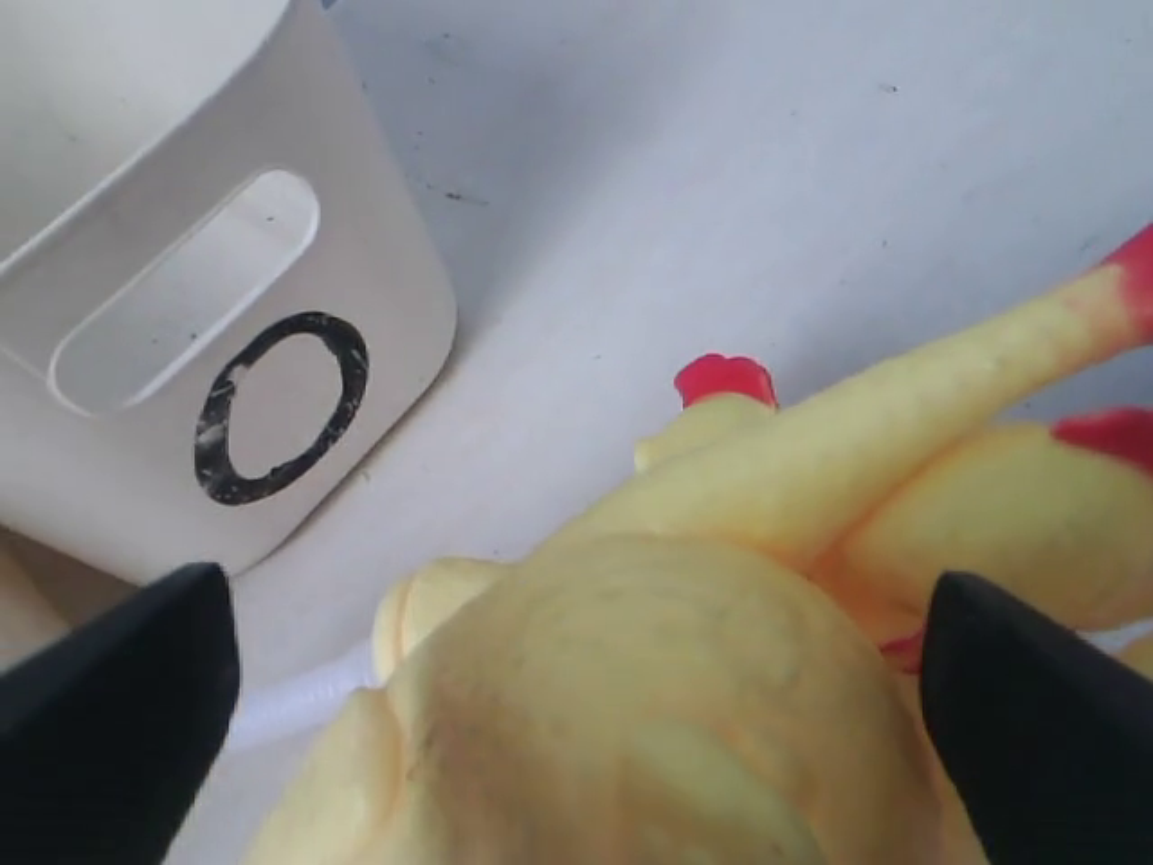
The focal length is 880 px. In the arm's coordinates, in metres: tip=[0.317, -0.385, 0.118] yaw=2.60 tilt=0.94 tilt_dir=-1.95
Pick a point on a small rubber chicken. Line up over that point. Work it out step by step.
Small rubber chicken: at (667, 689)
Spot straight below the gripper: (586, 627)
Gap right in the picture ≈ 0.012 m
Gap up in the picture ≈ -0.012 m
Picture right, in the arm's axes = (cos(yaw), sin(yaw)) = (cos(2.60), sin(2.60)) = (-0.857, 0.516)
Picture up, in the arm's axes = (-sin(yaw), cos(yaw)) = (-0.516, -0.857)
Move = gap right · picture right + gap up · picture up = 0.012 · (-0.857, 0.516) + (-0.012) · (-0.516, -0.857) = (-0.004, 0.016) m
Target = tip + move = (0.317, -0.385) + (-0.004, 0.016) = (0.313, -0.369) m
Distance to move = √((-0.004)² + 0.016²) = 0.016 m
Lined up before the move (within 0.02 m)? 0.016 < 0.02, so yes
